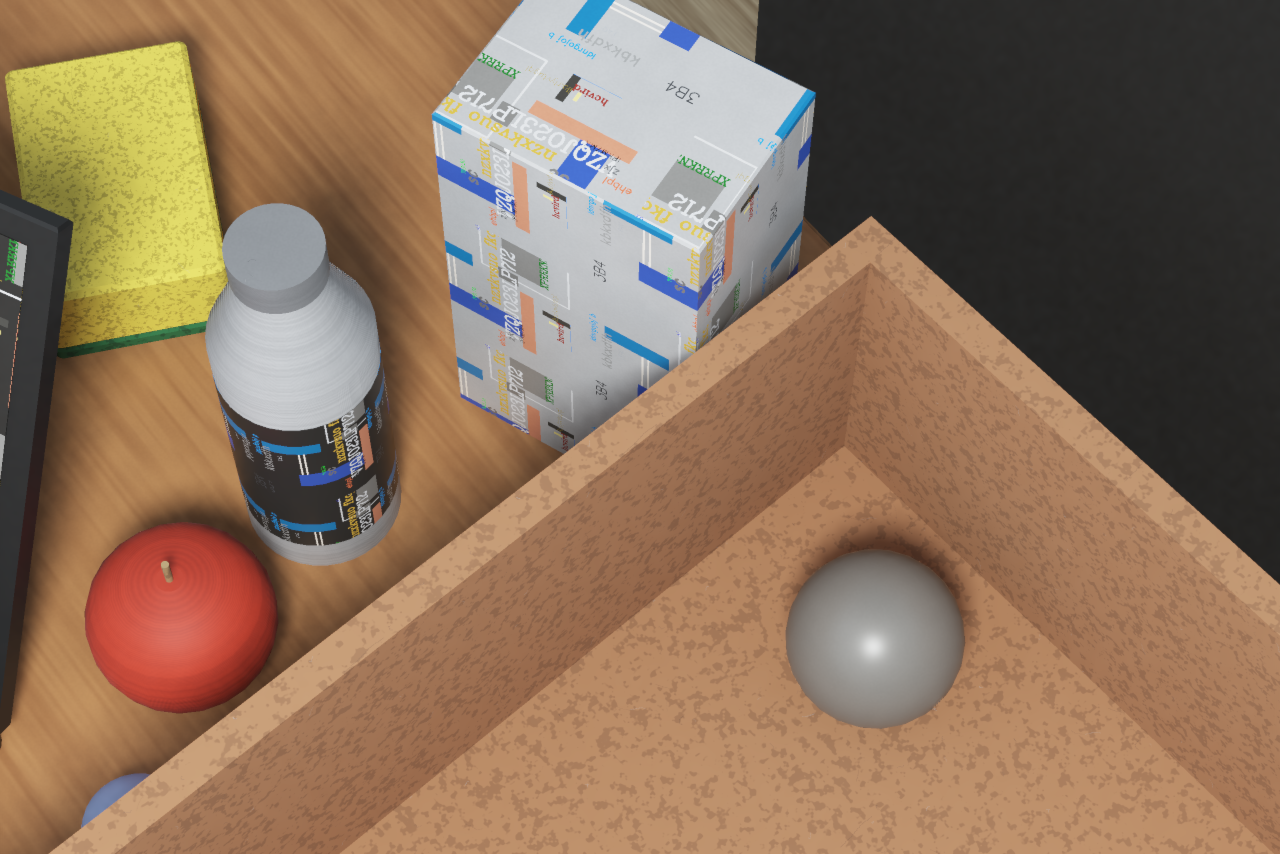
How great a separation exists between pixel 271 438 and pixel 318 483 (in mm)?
31

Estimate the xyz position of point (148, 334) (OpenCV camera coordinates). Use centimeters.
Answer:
(-17.0, -3.2, 97.9)

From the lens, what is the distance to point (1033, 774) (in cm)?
90.5

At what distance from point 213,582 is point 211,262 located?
12.9 cm

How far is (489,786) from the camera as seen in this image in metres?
0.902

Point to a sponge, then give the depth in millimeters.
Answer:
(123,192), 968 millimeters

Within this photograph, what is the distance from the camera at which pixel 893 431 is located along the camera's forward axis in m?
0.923

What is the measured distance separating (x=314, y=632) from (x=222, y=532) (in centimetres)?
5.3

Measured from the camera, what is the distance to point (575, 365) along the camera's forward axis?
904mm

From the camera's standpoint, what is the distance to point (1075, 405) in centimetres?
83.6

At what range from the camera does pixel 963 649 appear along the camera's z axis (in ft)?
2.920

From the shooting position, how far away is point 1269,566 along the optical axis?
1505 mm

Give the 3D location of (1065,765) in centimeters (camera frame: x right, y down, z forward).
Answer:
(13.7, 10.9, 90.6)

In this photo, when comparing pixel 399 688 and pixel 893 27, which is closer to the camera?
pixel 399 688

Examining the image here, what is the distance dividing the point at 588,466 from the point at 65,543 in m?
0.216

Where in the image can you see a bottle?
[302,391]

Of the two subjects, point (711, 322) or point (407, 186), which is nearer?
point (711, 322)

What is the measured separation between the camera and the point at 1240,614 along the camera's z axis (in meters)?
0.811

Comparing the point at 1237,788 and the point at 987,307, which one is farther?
the point at 987,307
